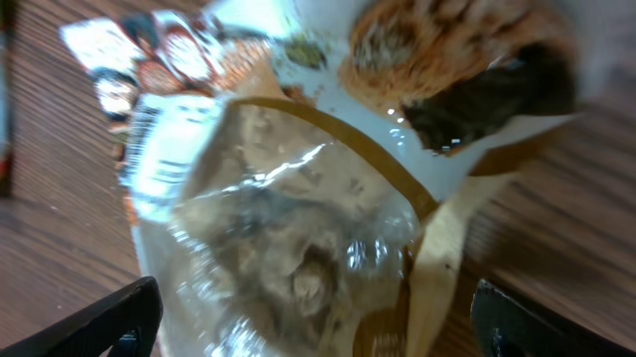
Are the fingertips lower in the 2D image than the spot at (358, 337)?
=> no
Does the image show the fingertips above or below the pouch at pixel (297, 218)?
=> below
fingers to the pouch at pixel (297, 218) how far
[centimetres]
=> 2.6
